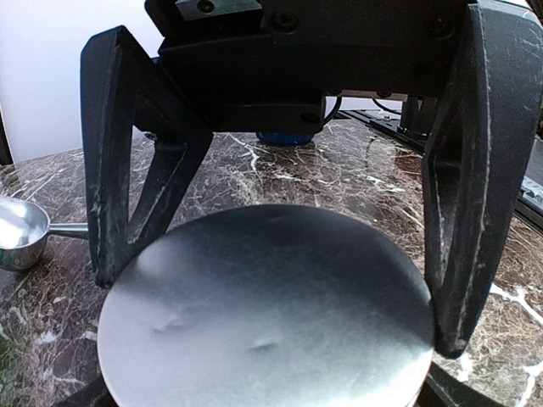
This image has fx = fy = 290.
Relative to the fingertips, the closer of the scoop near <25, 224> and the round silver lid near <277, 305> is the round silver lid.
